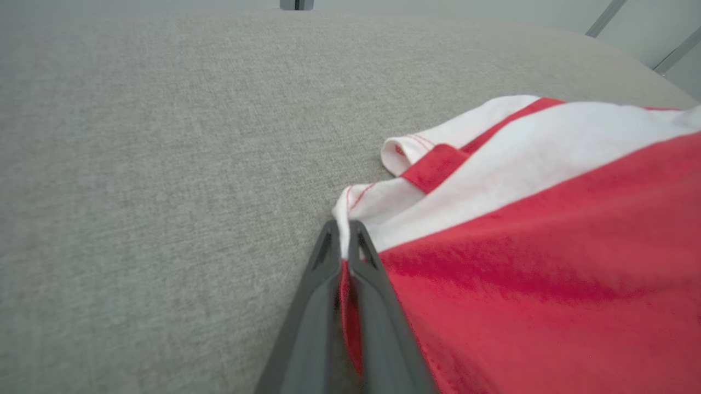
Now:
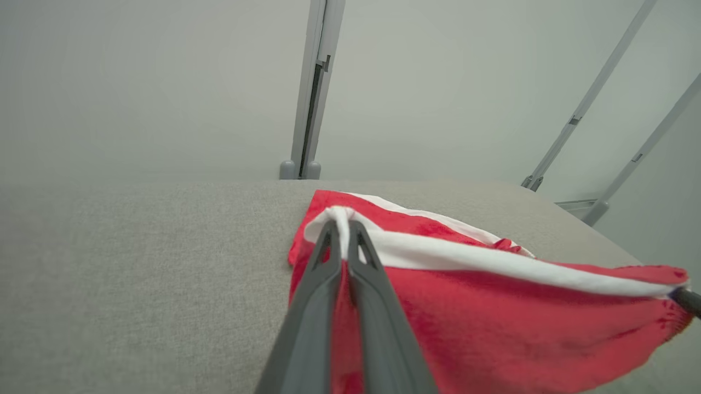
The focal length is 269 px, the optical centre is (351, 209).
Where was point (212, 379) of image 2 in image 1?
[178, 372]
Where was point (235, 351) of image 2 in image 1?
[225, 301]
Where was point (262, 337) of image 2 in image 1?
[279, 268]
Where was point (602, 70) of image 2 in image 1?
out of view
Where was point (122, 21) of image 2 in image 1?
out of view
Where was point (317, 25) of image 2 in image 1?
out of view
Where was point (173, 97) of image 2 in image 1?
out of view
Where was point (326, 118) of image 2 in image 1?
out of view
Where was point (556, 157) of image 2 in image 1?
[619, 15]
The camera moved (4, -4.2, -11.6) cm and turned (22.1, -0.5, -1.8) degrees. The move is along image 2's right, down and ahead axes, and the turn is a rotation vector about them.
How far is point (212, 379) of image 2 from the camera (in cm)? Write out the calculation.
Match in image 1: (178, 372)
Lens distortion: small
Corrected for the turn = (178, 372) rotated by (-22.1, 0.5, 1.8) degrees = (100, 558)
Shift in y = 558 - 379 = 179 px
Pixels from centre = 558 - 209 = 349 px
Depth = (focal length * move down - pixels from centre * move ahead) / shift = (269 * (-4.2) - 349 * (-11.6)) / 179 = (-1129.8 - (-4048.4)) / 179 = 2918.6 / 179 = 16.3 cm
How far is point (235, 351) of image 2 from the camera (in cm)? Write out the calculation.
Match in image 1: (225, 301)
Lens distortion: small
Corrected for the turn = (225, 301) rotated by (-22.1, 0.5, 1.8) degrees = (192, 436)
Shift in y = 436 - 351 = 85 px
Pixels from centre = 436 - 209 = 227 px
Depth = (focal length * move down - pixels from centre * move ahead) / shift = (269 * (-4.2) - 227 * (-11.6)) / 85 = (-1129.8 - (-2633.2)) / 85 = 1503.4 / 85 = 17.7 cm
